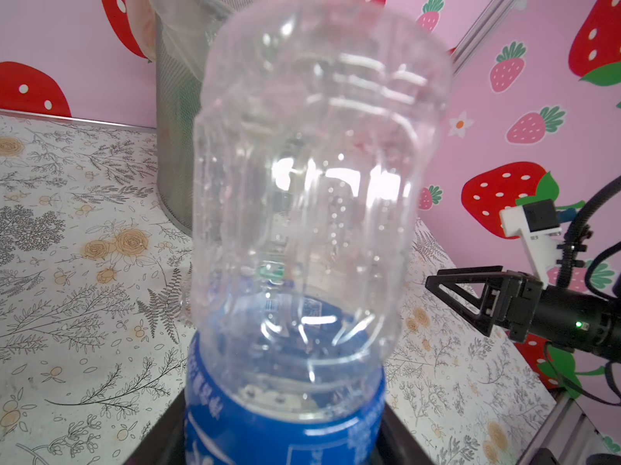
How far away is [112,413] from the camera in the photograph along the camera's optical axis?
9.17 inches

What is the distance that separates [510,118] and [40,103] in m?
0.964

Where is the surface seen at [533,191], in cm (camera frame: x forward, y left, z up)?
(66.4, -50.1, 8.6)

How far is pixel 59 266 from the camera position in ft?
0.917

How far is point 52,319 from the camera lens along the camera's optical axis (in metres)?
0.248

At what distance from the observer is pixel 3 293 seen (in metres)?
0.239

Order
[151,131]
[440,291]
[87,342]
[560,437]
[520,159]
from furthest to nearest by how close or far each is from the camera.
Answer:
[520,159]
[560,437]
[151,131]
[440,291]
[87,342]

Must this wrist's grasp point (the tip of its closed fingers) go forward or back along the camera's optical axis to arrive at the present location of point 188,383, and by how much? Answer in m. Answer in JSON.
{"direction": "back", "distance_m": 0.027}

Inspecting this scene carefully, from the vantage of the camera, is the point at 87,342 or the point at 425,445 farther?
the point at 425,445

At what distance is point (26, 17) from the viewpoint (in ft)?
1.063

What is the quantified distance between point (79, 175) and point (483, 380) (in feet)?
2.555

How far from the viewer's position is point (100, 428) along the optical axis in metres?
0.222

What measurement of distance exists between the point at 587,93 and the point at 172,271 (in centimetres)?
83.3

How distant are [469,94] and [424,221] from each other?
332 millimetres

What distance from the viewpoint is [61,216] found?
311 mm

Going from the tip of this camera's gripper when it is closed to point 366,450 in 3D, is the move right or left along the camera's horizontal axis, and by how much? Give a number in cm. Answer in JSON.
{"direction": "right", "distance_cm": 2.6}

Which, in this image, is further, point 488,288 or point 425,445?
point 425,445

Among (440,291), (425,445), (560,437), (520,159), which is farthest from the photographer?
(520,159)

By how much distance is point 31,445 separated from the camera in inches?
7.61

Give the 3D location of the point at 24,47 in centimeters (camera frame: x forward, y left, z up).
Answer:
(34.2, 41.4, 25.3)

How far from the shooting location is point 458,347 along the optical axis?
0.554 m

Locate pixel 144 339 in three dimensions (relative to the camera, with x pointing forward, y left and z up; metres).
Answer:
(0.282, 0.197, -0.118)

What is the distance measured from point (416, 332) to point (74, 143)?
2.198ft

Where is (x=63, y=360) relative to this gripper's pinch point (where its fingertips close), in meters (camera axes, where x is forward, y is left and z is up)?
(0.144, 0.243, -0.068)

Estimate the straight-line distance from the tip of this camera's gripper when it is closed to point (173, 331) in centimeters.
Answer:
27.3

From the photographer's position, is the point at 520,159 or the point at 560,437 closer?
the point at 560,437

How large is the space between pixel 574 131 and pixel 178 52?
0.759 metres
